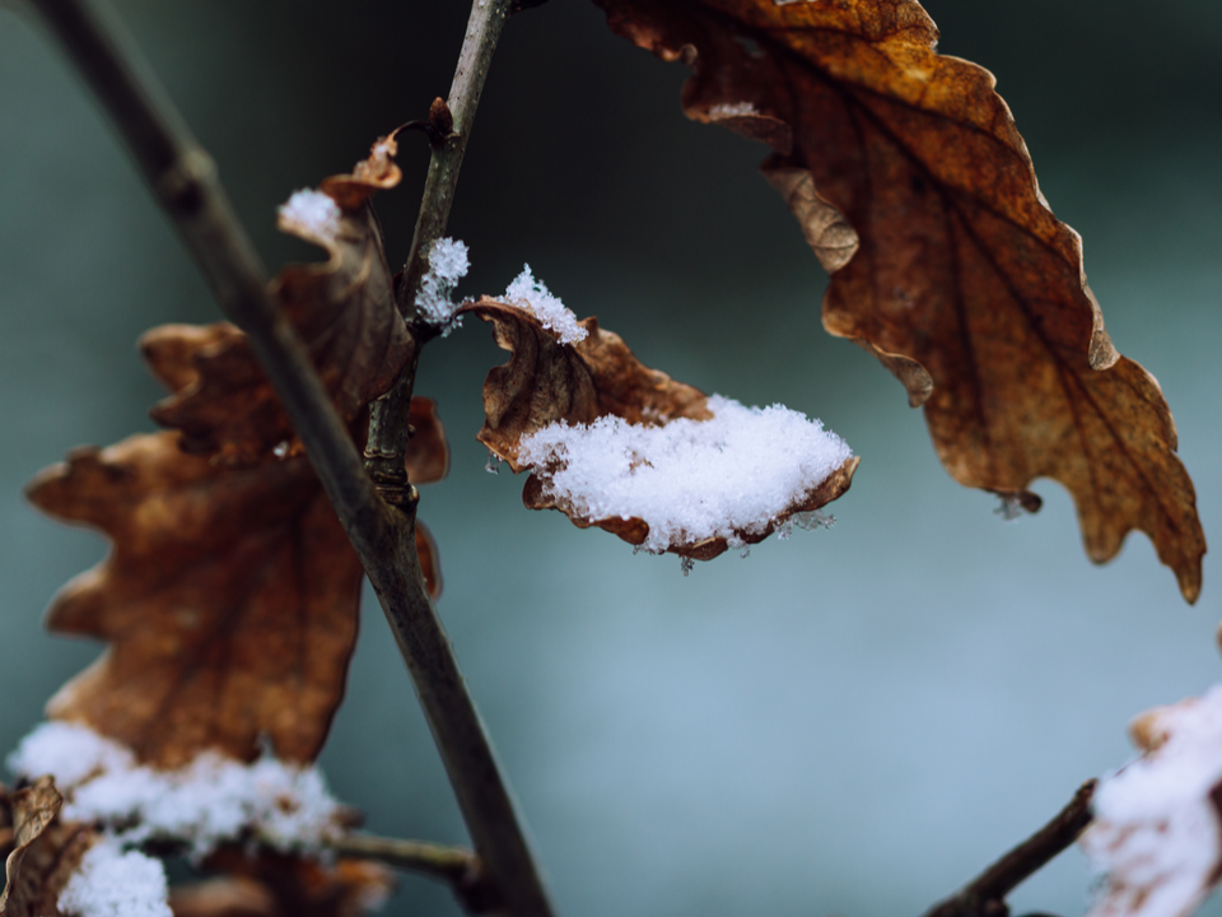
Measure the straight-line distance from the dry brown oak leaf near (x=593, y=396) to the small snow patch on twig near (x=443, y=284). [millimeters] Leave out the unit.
24

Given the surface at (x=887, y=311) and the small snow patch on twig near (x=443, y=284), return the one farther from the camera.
surface at (x=887, y=311)

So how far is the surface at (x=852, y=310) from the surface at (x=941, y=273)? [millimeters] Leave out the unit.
14

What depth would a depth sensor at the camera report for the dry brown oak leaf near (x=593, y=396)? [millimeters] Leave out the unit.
128

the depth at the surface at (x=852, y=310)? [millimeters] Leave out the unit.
139

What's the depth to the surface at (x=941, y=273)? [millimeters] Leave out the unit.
142

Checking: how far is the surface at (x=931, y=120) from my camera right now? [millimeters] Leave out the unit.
133

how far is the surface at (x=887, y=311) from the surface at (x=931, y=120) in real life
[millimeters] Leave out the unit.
25

